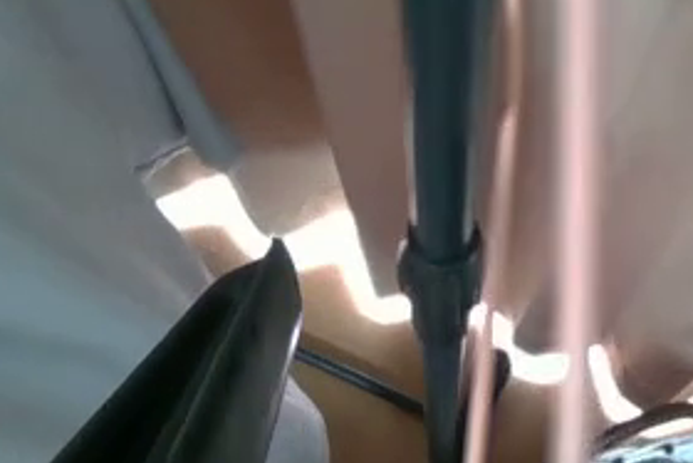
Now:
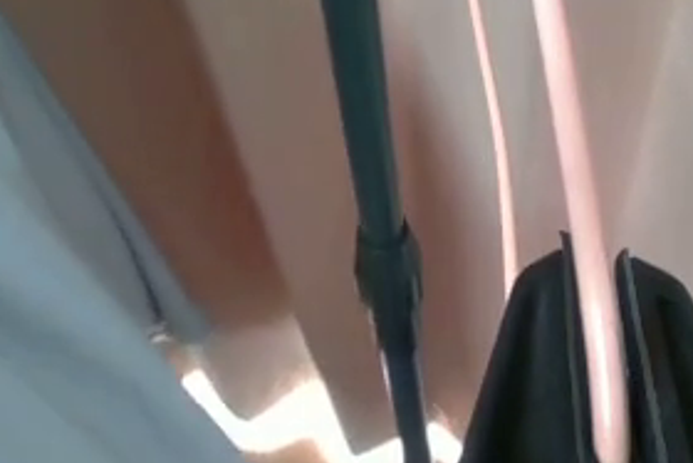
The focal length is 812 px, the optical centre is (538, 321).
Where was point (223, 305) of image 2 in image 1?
[254, 127]
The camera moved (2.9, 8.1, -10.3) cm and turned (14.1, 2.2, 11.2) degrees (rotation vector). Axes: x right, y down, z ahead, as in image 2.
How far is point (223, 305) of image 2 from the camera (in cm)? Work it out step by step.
In image 1: (254, 127)
Lens distortion: small
With the camera's turn undone = (254, 127) rotated by (-14.1, -2.2, -11.2) degrees = (212, 389)
Shift in y = 389 - 305 = 84 px
Pixels from centre = 389 - 321 = 68 px
Depth = (focal length * move down - pixels from centre * move ahead) / shift = (812 * 8.1 - 68 * (-10.3)) / 84 = (6577.2 - (-700.4)) / 84 = 7277.6 / 84 = 86.6 cm
